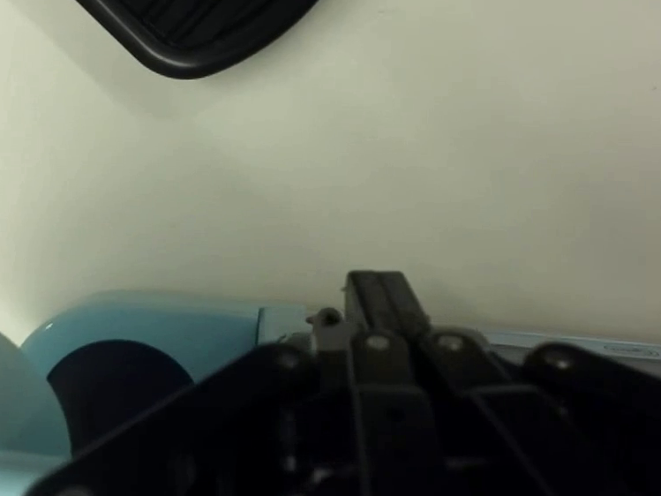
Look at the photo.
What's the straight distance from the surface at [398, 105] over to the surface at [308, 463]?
Somewhere around 25.2cm.
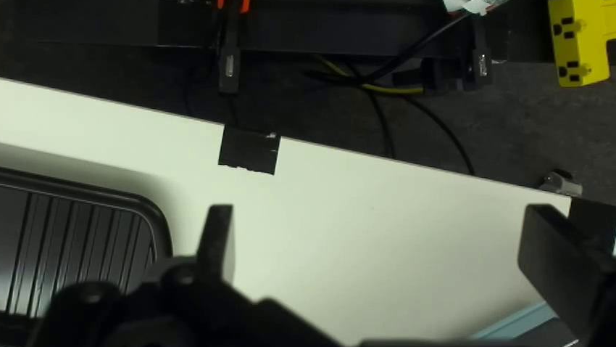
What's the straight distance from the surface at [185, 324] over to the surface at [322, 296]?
Somewhere around 38.1cm.
